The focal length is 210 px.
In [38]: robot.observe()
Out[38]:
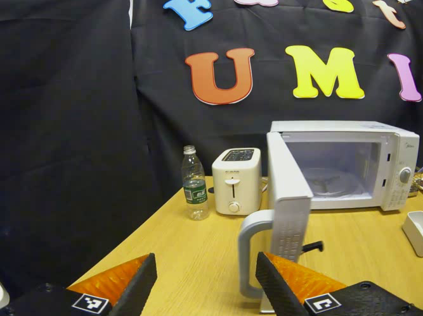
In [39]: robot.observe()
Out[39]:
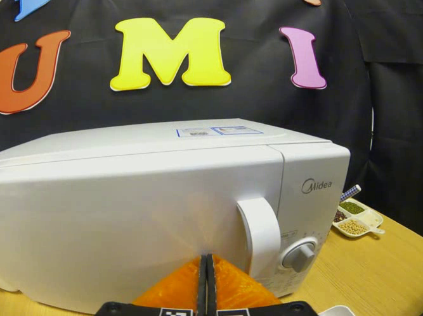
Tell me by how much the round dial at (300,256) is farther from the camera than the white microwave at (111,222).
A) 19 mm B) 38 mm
B
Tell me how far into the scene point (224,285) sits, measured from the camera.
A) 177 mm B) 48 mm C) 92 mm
C
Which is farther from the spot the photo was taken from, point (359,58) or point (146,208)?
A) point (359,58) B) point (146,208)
A
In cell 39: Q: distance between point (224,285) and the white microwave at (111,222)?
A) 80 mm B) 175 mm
A
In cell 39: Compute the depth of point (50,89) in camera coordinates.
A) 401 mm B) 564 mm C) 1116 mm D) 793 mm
A
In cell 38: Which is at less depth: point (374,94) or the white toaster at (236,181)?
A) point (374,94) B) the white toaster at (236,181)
B
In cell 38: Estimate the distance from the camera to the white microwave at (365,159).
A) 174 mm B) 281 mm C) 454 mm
C
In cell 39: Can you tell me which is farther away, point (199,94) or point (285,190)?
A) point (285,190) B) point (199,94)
B
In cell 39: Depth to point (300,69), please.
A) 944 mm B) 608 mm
B
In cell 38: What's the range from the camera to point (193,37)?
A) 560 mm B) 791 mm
B
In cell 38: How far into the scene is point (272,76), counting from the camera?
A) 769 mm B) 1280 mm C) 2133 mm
A
